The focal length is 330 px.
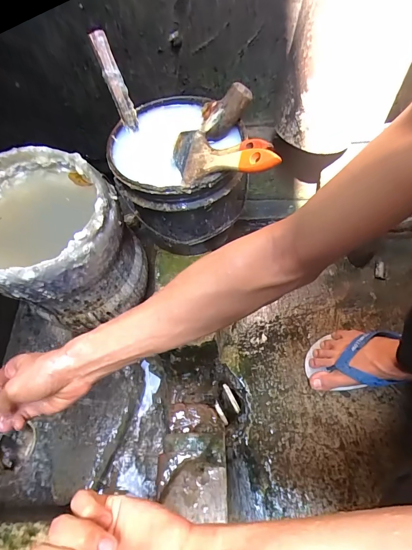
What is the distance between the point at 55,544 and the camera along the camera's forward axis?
21.4 cm

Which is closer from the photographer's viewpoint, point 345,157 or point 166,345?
point 166,345

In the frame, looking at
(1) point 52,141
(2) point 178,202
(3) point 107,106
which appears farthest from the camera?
(1) point 52,141

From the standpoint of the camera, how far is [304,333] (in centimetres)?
60.2

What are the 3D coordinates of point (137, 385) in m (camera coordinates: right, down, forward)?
(-0.129, 0.208, 0.620)

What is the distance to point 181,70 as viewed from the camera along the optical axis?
54.5 cm

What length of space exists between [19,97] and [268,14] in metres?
0.440

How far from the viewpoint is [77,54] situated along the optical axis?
53.9 centimetres

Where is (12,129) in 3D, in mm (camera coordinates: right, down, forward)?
(-374, -281, 638)

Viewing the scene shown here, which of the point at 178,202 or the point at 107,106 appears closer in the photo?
the point at 178,202

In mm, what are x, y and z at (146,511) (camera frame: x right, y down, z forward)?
(-42, 169, 236)

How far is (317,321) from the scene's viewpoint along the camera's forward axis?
610 mm

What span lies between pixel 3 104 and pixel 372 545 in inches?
30.46

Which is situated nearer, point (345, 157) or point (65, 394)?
point (65, 394)

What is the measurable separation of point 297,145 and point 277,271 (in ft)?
1.010

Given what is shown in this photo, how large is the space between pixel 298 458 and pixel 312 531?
32.9 centimetres

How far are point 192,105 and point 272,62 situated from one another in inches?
5.94

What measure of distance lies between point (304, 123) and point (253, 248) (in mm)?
283

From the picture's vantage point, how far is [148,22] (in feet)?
1.617

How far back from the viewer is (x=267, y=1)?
17.19 inches

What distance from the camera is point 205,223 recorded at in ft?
1.684

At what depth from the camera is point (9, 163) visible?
527mm

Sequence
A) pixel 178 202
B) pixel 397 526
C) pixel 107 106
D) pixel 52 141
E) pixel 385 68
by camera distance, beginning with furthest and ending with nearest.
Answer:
1. pixel 52 141
2. pixel 107 106
3. pixel 385 68
4. pixel 178 202
5. pixel 397 526
